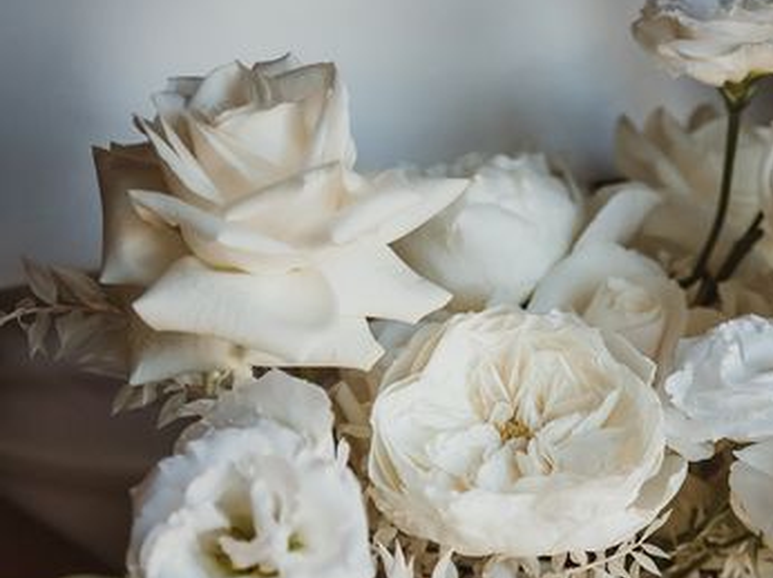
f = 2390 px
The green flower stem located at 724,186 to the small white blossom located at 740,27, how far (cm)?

Somewhere around 6.2cm.

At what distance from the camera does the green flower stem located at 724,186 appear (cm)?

64.6cm.

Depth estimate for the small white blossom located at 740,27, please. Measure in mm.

The camera is 592mm from the small white blossom located at 740,27.

